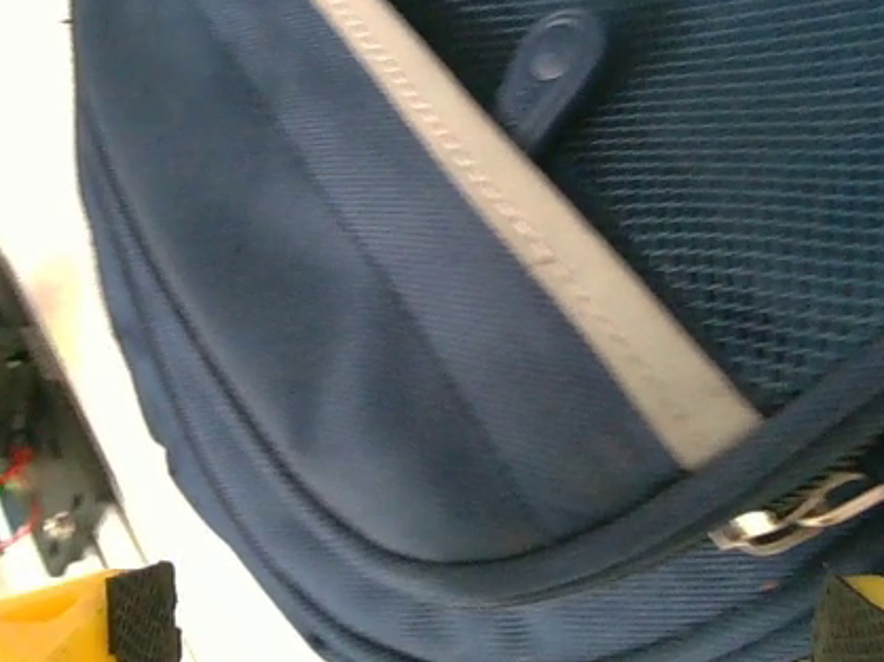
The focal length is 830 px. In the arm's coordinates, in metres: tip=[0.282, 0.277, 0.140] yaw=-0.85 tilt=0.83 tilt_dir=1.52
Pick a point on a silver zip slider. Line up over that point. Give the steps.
Silver zip slider: at (758, 531)
Where the gripper would land: (581, 581)
Gap right in the picture ≈ 0.020 m
Gap up in the picture ≈ 0.008 m
Picture right, in the arm's axes = (cos(yaw), sin(yaw)) = (cos(-0.85), sin(-0.85)) = (0.660, -0.751)
Picture up, in the arm's axes = (-sin(yaw), cos(yaw)) = (0.751, 0.660)
Move = gap right × picture right + gap up × picture up = 0.020 × (0.660, -0.751) + 0.008 × (0.751, 0.660) = (0.019, -0.010) m
Goal = tip + move = (0.282, 0.277) + (0.019, -0.010) = (0.301, 0.267) m
Distance to move = √(0.019² + (-0.010)²) = 0.021 m
Lined up before the move (within 0.02 m)? 0.021 ≥ 0.02, so no
